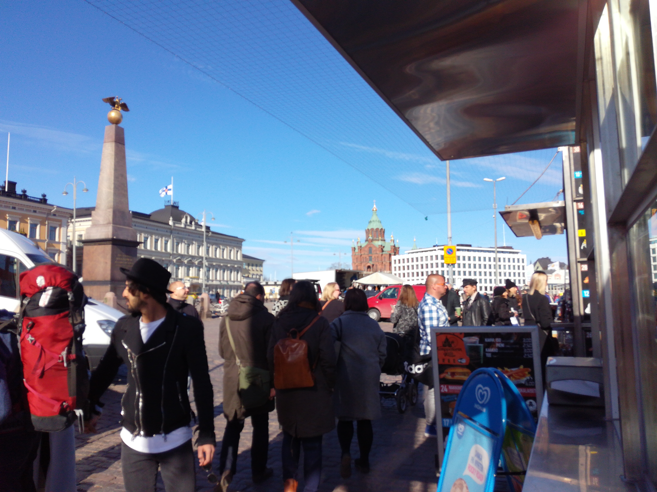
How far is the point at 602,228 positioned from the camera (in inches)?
129

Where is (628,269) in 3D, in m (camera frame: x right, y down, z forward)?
(1.24, 0.10, 2.25)

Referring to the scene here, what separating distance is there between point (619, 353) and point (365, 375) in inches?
115

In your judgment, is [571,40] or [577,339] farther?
[577,339]

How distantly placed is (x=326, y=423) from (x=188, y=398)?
1649 millimetres

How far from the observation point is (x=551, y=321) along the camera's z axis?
29.3ft

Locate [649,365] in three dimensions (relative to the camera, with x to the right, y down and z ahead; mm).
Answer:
(1205, 450, 2035)

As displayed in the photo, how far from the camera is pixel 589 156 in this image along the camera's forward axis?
3.73 metres

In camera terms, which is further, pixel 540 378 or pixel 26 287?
pixel 540 378

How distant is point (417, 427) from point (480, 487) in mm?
4907

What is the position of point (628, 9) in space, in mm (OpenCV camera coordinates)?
(902, -711, 1631)

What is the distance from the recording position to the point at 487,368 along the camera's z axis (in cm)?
254

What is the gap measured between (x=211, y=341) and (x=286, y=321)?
14.1 m

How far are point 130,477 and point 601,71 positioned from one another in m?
3.09

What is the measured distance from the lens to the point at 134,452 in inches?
111

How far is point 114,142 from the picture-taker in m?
17.6

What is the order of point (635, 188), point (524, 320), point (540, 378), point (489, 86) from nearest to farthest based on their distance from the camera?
point (635, 188), point (489, 86), point (540, 378), point (524, 320)

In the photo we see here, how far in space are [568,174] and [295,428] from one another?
5.71 m

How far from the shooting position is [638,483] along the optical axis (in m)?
2.21

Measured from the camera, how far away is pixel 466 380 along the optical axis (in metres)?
2.77

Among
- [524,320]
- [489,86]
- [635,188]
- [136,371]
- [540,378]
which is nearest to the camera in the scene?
[635,188]

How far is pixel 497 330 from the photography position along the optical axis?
4402 mm

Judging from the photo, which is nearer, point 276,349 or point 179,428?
point 179,428
